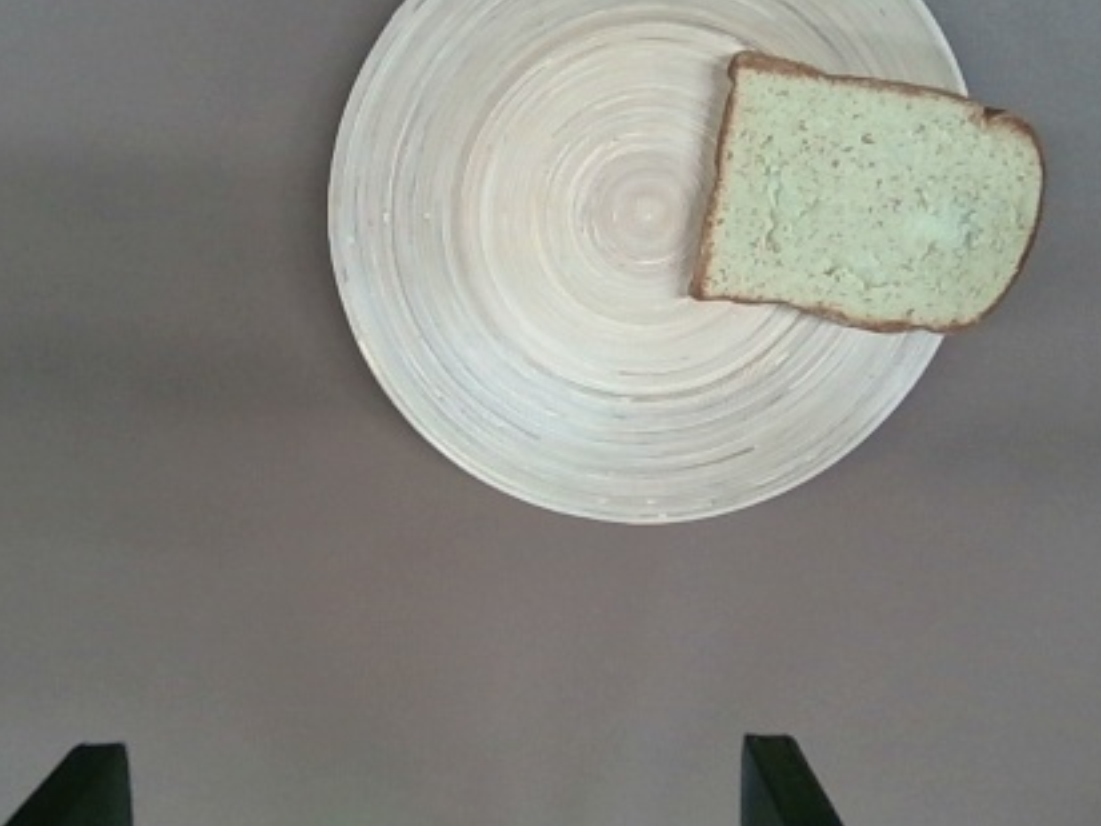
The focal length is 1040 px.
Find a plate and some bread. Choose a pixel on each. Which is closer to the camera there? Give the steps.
Plate: at (577, 222), depth ≈ 50.6 cm
Bread: at (867, 195), depth ≈ 46.0 cm
Compare the depths: 46.0 < 50.6
Closer to the camera: bread
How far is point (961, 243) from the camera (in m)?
0.455
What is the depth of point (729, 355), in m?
0.521
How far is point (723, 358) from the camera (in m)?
0.521
